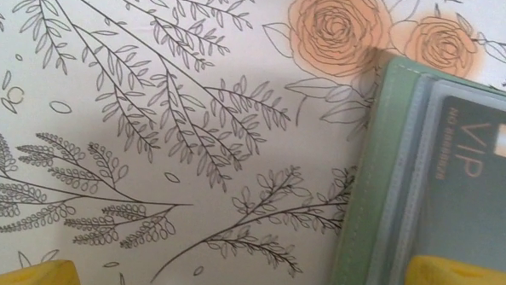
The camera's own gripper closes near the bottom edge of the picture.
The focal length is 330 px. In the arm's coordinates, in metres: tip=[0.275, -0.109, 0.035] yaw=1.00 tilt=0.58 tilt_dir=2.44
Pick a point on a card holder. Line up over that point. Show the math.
Card holder: at (361, 228)
Spot straight below the gripper: (236, 257)
Error right in the picture ≈ 0.042 m
Error up in the picture ≈ 0.010 m
Picture right, in the arm's axes = (cos(yaw), sin(yaw)) = (cos(1.00), sin(1.00)) = (0.540, 0.841)
Picture up, in the arm's axes = (-sin(yaw), cos(yaw)) = (-0.841, 0.540)
Move = error right × picture right + error up × picture up = 0.042 × (0.540, 0.841) + 0.010 × (-0.841, 0.540) = (0.014, 0.041) m
Target = tip + move = (0.275, -0.109) + (0.014, 0.041) = (0.289, -0.068) m
Length of the move = √(0.014² + 0.041²) = 0.043 m
Lined up to begin with (within 0.02 m)? 0.043 ≥ 0.02, so no
